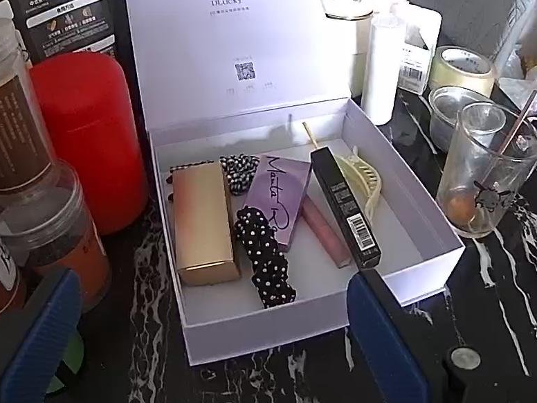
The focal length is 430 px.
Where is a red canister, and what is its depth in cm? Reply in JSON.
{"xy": [82, 93], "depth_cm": 31.5}
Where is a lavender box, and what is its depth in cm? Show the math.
Location: (279, 187)
Opposite edges: (249, 190), (299, 206)
Apparent size = sqrt((299 - 249)^2 + (206 - 190)^2) = 52 px
Physical size: about 4.9 cm
Distance = focal length * physical size / apparent size = 430 * 4.9 / 52 = 40.5 cm
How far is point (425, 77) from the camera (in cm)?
52.7
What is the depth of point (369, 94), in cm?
48.1
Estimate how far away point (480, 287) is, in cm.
31.0
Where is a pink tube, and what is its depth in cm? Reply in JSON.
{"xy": [333, 244], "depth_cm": 35.0}
